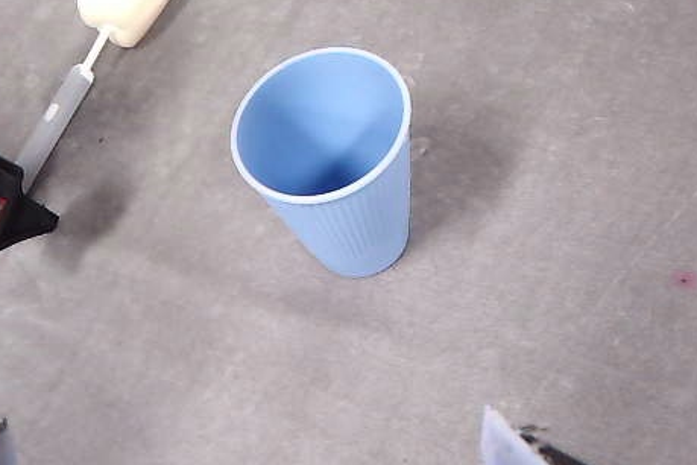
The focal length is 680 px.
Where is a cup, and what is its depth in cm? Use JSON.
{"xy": [327, 155], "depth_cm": 36.9}
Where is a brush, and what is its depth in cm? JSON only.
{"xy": [61, 102], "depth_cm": 50.3}
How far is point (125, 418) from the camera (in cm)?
40.1
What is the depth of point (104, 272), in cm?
44.6
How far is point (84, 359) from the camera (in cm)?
42.5
